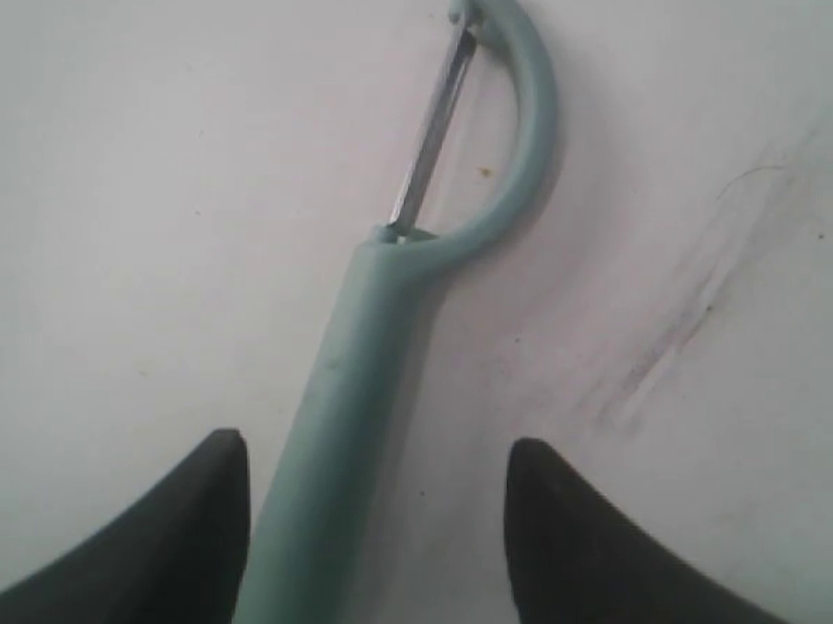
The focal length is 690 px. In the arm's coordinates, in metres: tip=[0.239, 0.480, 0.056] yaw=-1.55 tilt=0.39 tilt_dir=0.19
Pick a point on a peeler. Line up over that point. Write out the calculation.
Peeler: pixel (349, 420)
Going straight down, the gripper lands at: (384, 451)
Gap right in the picture ~ -0.007 m
Gap up in the picture ~ 0.007 m
Picture right, in the arm's axes = (cos(yaw), sin(yaw)) = (cos(-1.55), sin(-1.55)) = (0.021, -1.000)
Picture up, in the arm's axes = (-sin(yaw), cos(yaw)) = (1.000, 0.021)
Move = gap right * picture right + gap up * picture up = -0.007 * (0.021, -1.000) + 0.007 * (1.000, 0.021) = (0.007, 0.007) m
Goal = tip + move = (0.239, 0.480) + (0.007, 0.007) = (0.246, 0.487) m
Distance to move = sqrt(0.007**2 + 0.007**2) = 0.010 m
Lined up already (within 0.02 m)? 0.010 < 0.02, so yes
